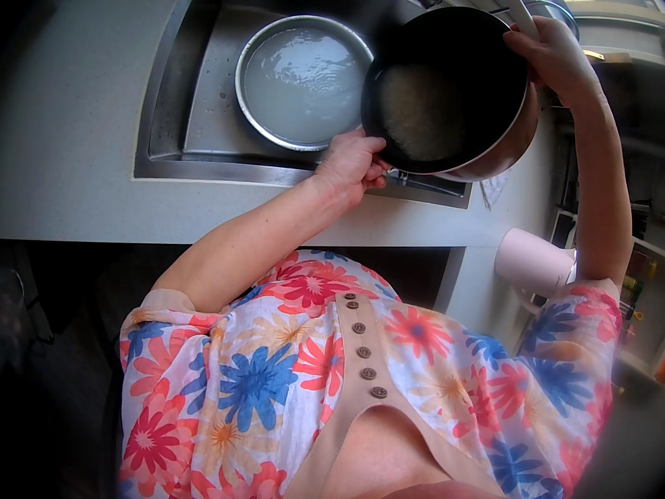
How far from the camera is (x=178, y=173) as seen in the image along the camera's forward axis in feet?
0.936

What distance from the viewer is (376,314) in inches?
9.13

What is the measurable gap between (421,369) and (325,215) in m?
0.170

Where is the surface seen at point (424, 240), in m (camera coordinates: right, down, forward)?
(0.174, -0.017, 0.463)

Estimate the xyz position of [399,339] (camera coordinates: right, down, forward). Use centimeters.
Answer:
(5.8, 8.0, 20.9)

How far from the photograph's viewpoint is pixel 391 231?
424 mm

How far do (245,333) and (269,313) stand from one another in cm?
3.2

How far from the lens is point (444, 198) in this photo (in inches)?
17.49

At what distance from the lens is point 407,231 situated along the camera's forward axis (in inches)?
17.24

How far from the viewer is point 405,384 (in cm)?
17.0

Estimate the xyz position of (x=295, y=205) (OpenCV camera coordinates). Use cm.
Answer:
(-3.5, -4.2, 23.8)

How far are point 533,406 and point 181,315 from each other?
28.1 centimetres

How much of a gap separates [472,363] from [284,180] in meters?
0.300

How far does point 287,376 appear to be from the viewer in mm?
151

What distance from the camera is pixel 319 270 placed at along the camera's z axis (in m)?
0.344

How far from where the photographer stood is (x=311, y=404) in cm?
14.7

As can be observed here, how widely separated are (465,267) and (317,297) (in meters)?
0.421

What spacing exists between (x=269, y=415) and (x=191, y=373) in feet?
0.217
